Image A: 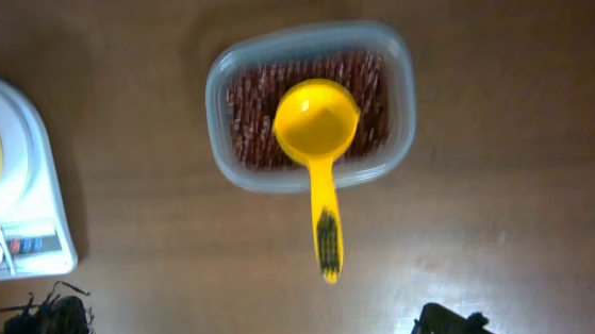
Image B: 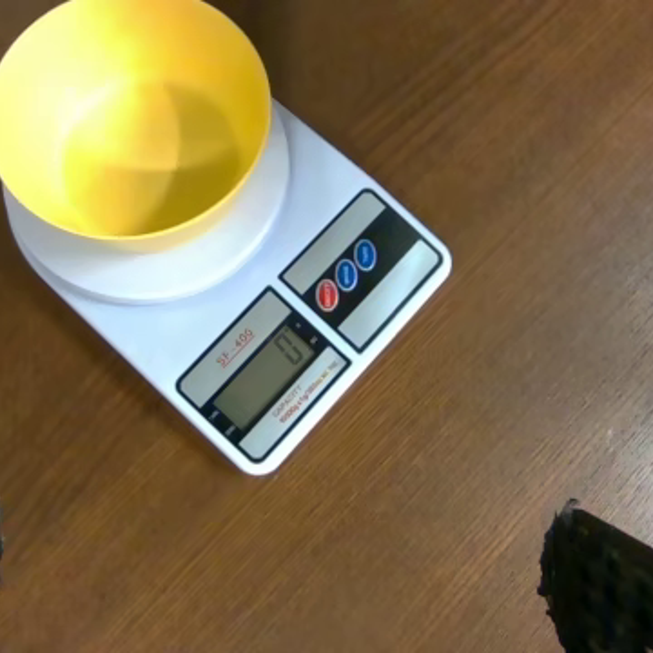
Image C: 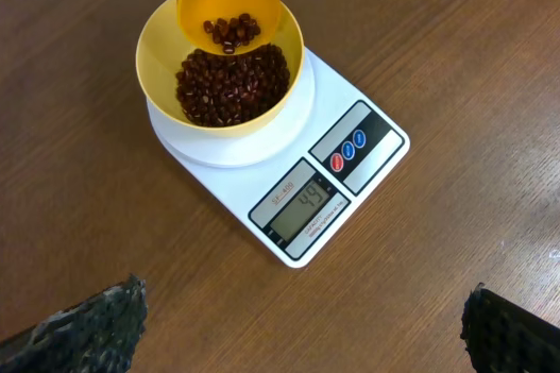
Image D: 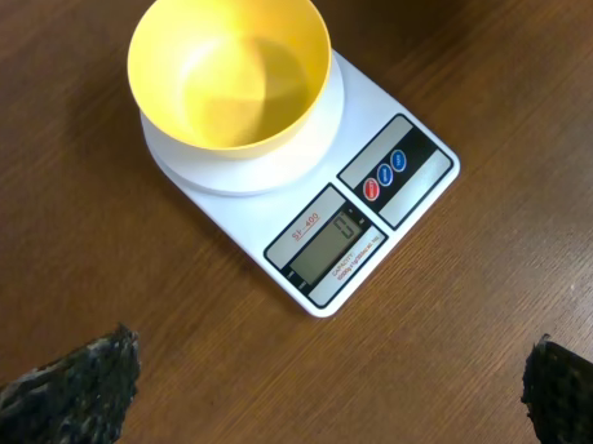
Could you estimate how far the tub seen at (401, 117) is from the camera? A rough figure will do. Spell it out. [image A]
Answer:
twenty-seven centimetres
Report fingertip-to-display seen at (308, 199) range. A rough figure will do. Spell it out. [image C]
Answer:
nineteen centimetres
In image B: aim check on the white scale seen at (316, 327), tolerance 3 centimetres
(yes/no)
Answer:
no
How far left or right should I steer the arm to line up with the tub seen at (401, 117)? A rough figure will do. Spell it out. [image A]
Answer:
eleven centimetres right
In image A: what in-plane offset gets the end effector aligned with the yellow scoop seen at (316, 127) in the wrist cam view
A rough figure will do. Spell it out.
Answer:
five centimetres right / zero centimetres up
